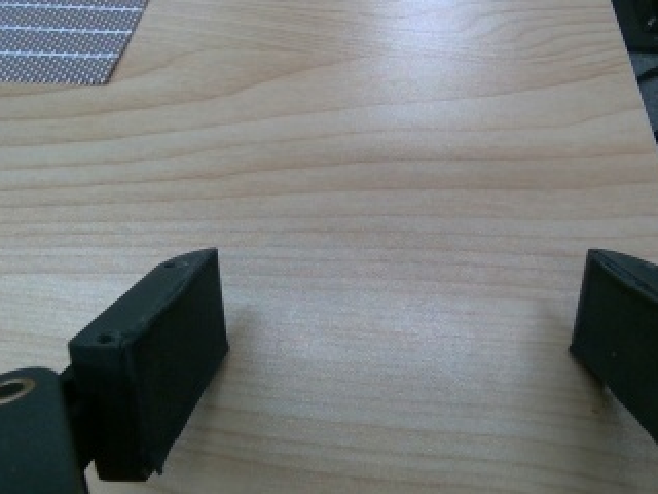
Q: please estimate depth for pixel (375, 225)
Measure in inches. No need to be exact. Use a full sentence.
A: From where the picture was taken, pixel (375, 225) is about 5 inches away.
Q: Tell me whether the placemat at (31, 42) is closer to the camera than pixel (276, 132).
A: nope
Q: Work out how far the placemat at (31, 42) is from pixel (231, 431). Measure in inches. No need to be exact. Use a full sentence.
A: The 3D distance between the placemat at (31, 42) and pixel (231, 431) comes to 6 inches.
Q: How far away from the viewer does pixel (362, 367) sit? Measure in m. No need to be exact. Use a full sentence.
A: The distance from the camera to pixel (362, 367) is 0.10 meters.
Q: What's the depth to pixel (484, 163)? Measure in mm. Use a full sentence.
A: In camera coordinates, pixel (484, 163) has a depth of 122 millimeters.
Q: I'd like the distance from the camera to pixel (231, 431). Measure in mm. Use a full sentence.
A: Seen from the camera, pixel (231, 431) lies at a depth of 95 millimeters.
